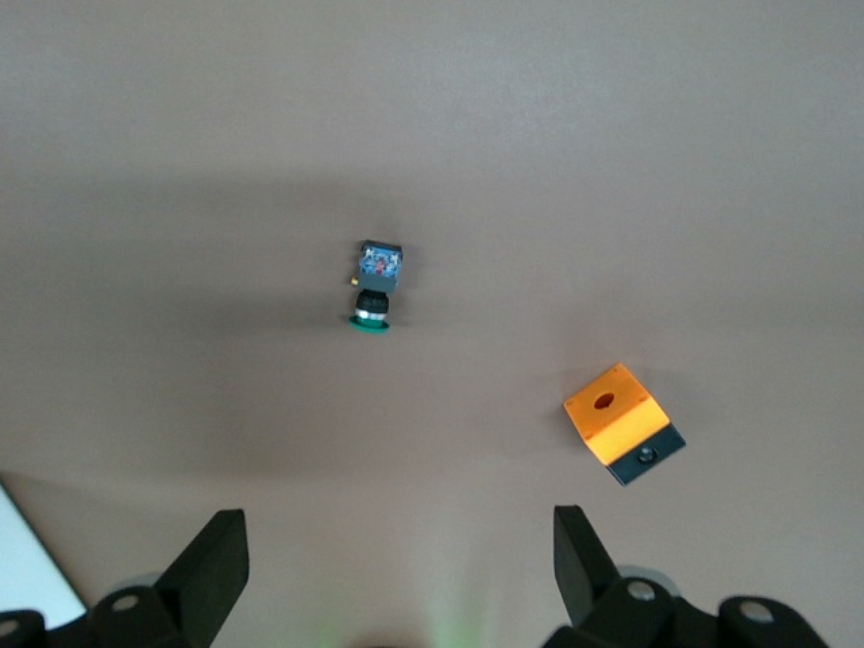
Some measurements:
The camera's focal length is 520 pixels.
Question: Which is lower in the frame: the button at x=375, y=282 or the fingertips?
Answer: The fingertips.

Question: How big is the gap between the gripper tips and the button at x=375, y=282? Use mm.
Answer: Roughly 310 millimeters.

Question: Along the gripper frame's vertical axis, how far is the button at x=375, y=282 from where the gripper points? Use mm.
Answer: Up: 63 millimeters.

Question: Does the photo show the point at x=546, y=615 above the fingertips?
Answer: No.

